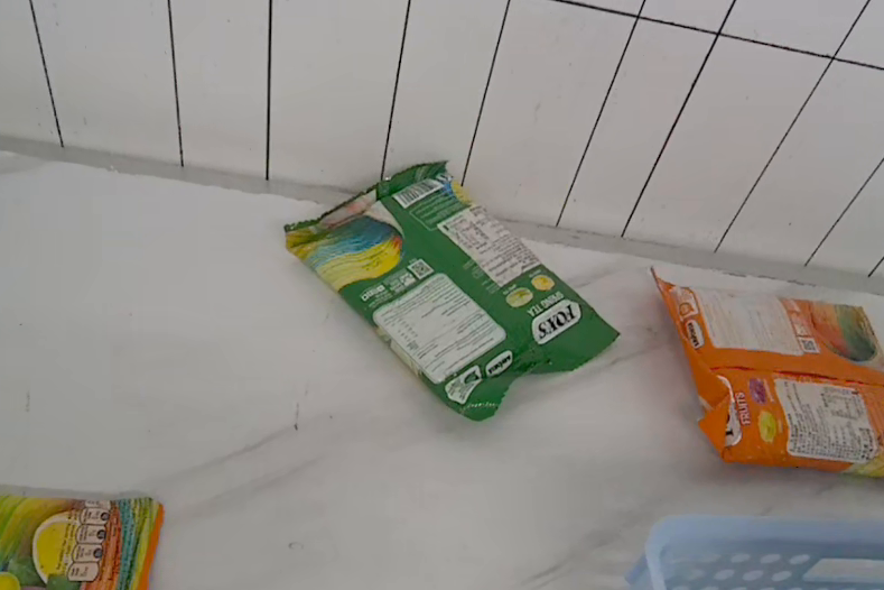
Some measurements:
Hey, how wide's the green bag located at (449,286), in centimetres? 16.1 centimeters
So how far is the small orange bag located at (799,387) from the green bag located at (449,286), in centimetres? 22.1 centimeters
